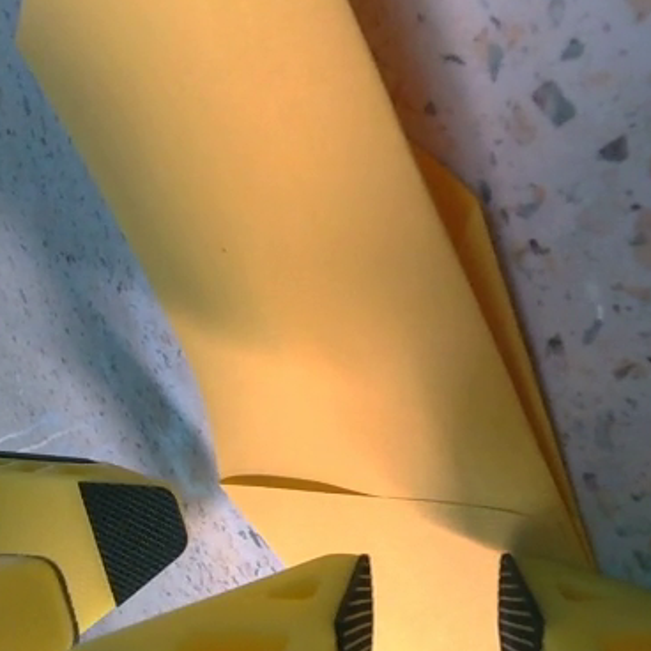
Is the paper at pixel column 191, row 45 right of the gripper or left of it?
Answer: left
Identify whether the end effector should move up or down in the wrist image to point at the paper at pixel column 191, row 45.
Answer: up
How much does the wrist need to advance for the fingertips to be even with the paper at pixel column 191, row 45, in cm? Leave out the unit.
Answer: 4.2
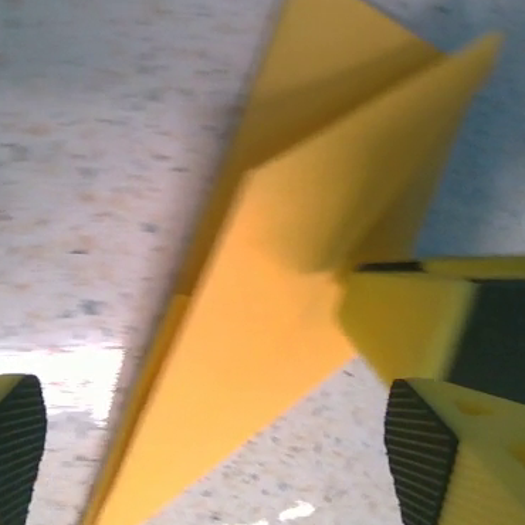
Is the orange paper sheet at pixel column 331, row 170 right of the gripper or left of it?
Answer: right
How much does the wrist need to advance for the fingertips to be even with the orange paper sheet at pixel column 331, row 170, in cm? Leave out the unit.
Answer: 7.7
